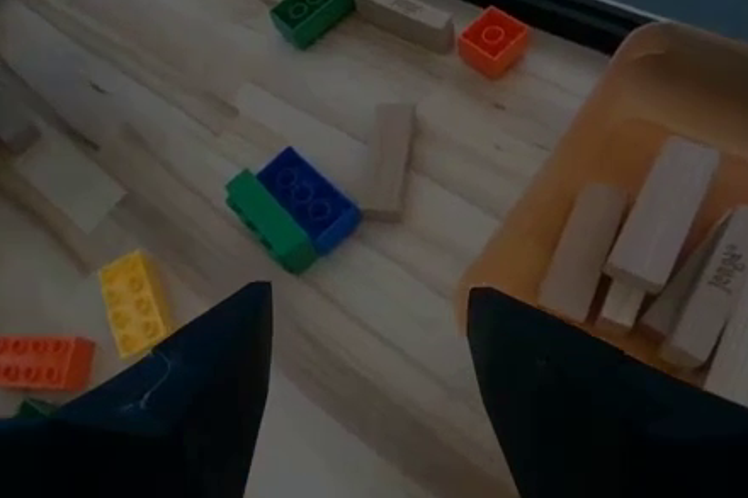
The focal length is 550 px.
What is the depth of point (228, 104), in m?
0.410
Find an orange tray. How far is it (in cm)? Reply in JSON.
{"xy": [660, 63], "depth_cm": 29.1}
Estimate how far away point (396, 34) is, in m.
0.393
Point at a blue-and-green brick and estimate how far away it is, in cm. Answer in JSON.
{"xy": [293, 208], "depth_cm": 32.9}
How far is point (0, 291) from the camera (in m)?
0.393
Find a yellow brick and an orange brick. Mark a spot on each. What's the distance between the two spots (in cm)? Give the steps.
Yellow brick: at (131, 305), depth ≈ 33.7 cm
Orange brick: at (39, 361), depth ≈ 33.6 cm
Difference across the image ≈ 6.6 cm
Depth difference = 33.7 - 33.6 = 0.1 cm
Total distance = √(difference across the image² + depth difference²) = √(6.6² + 0.1²) = 6.6 cm
